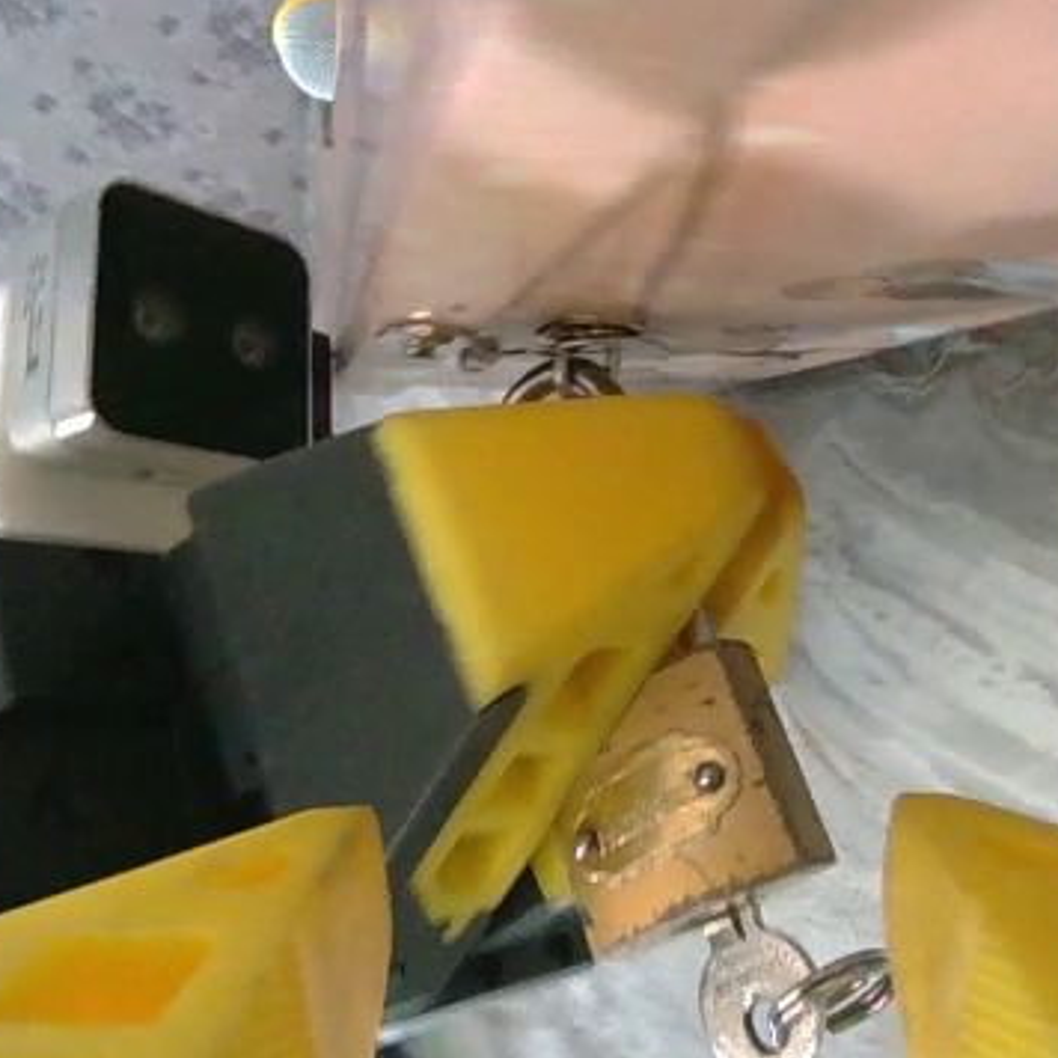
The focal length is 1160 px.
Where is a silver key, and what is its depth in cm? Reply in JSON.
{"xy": [756, 961], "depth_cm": 12.2}
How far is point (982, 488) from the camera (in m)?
0.195
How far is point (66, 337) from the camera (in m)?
0.166
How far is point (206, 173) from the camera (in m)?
0.706
